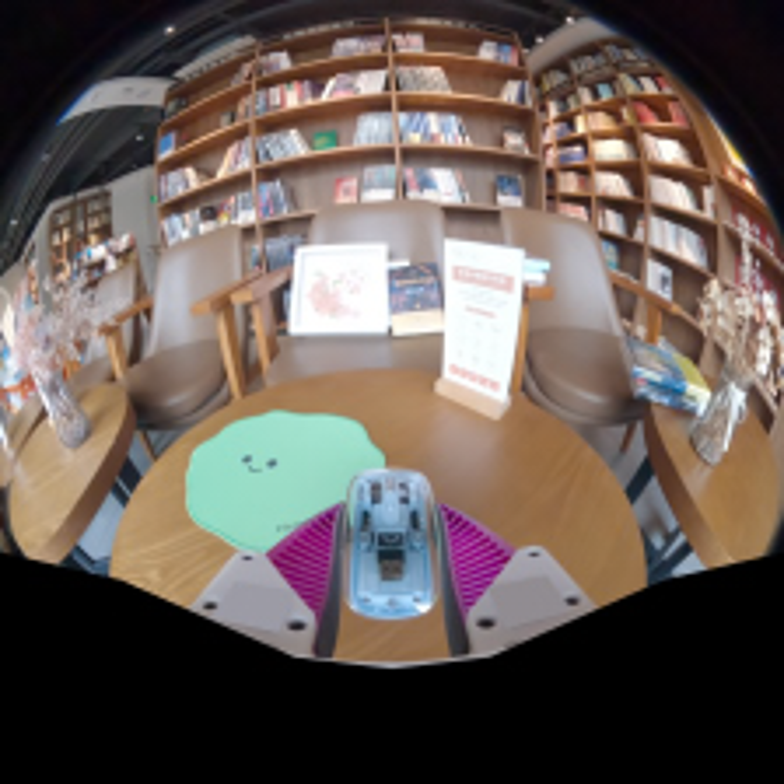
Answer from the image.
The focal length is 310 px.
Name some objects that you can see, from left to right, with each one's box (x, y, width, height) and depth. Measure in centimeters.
1. brown leather chair: [105, 228, 137, 202]; 74.3 cm
2. green mouse pad: [186, 410, 199, 143]; 31.9 cm
3. brown leather chair: [262, 200, 182, 185]; 92.3 cm
4. white framed picture: [290, 245, 98, 91]; 89.6 cm
5. dark blue book: [388, 262, 56, 74]; 88.3 cm
6. white sign with stand: [434, 238, 91, 182]; 33.8 cm
7. dark blue book: [497, 175, 25, 31]; 152.5 cm
8. brown leather chair: [500, 210, 148, 217]; 68.8 cm

